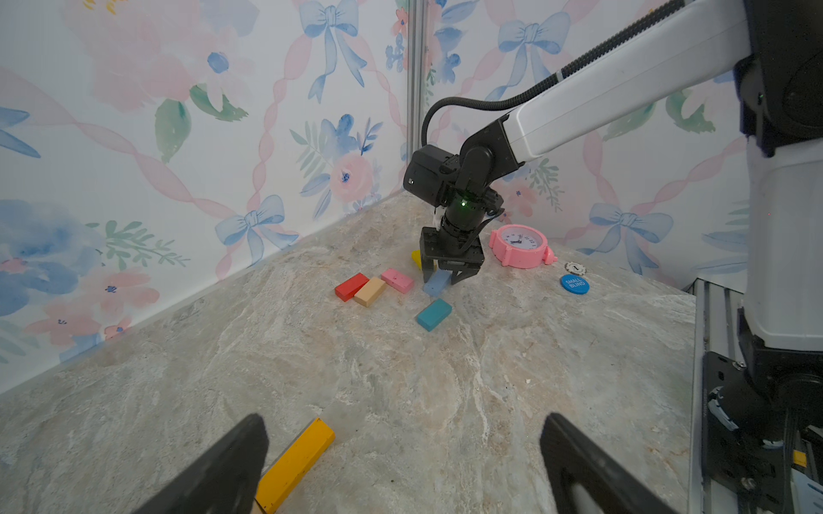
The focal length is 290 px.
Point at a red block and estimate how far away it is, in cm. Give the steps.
Position in the image: (347, 290)
Endpoints: (339, 297), (362, 274)
Size in the image = sqrt((362 - 339)^2 + (297 - 274)^2) = 33 px
Real size: about 6.2 cm
Depth = focal length * real size / size in the image = 290 * 6.2 / 33 = 54.5 cm
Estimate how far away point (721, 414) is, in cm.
36.2
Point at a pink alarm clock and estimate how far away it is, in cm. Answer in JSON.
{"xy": [518, 245], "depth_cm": 61.8}
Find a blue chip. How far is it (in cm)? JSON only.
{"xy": [575, 284], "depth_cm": 55.9}
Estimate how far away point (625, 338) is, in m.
0.469
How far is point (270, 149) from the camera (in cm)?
57.3
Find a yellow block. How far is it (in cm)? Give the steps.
Position in the image: (281, 479)
Endpoints: (280, 455), (304, 475)
Size in the image = sqrt((304 - 280)^2 + (475 - 455)^2) = 31 px
Real size: about 3.3 cm
Depth = focal length * real size / size in the image = 290 * 3.3 / 31 = 30.9 cm
